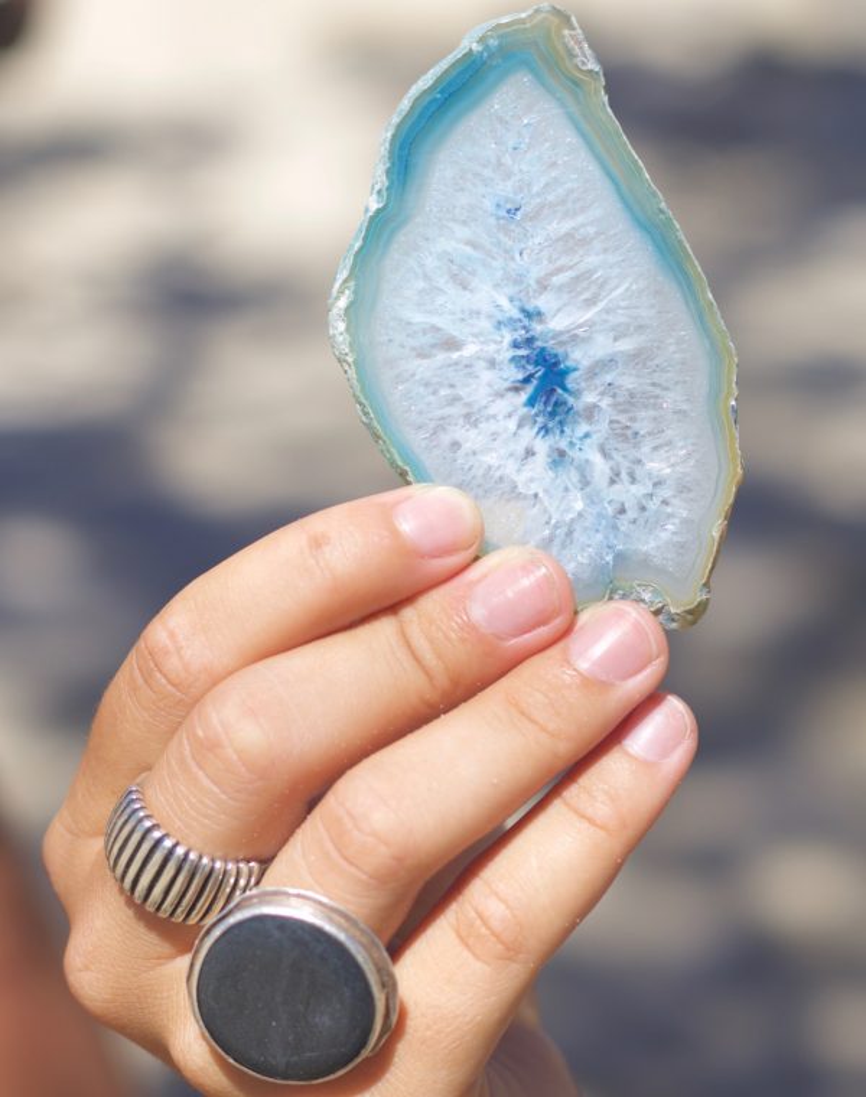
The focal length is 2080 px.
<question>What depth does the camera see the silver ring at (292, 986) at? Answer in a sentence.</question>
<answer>The range from the camera to the silver ring at (292, 986) is 0.263 meters.</answer>
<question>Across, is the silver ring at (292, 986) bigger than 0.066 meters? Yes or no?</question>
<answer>no</answer>
